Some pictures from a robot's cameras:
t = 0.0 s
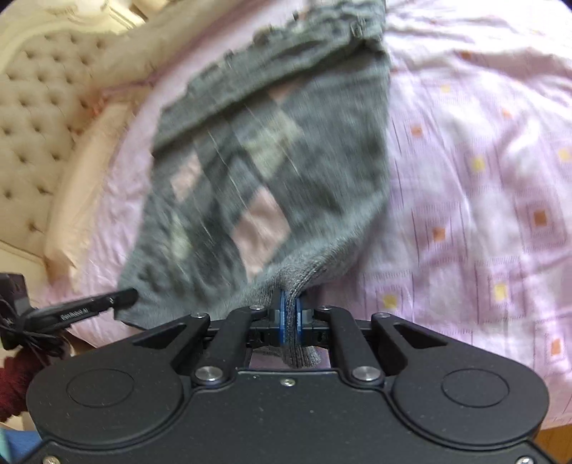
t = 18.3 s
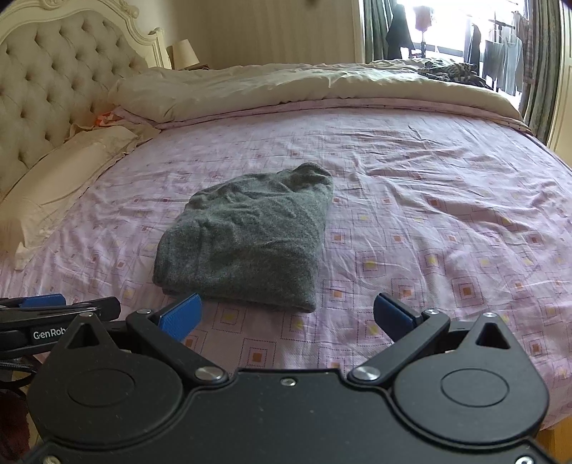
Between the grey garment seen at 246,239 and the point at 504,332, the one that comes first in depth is the point at 504,332.
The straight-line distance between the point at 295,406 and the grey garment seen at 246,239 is eleven inches.
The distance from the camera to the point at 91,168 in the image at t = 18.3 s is twenty-seven inches.
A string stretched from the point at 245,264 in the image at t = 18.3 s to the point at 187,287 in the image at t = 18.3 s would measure three inches.
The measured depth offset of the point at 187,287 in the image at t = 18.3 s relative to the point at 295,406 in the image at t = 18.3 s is ten inches.
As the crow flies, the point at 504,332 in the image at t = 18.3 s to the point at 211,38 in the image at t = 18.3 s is one hundred seventeen inches.
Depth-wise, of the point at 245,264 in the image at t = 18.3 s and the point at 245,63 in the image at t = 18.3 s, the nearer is the point at 245,264 in the image at t = 18.3 s.
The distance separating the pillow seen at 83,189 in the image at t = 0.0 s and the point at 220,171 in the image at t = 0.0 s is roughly twenty-seven inches.
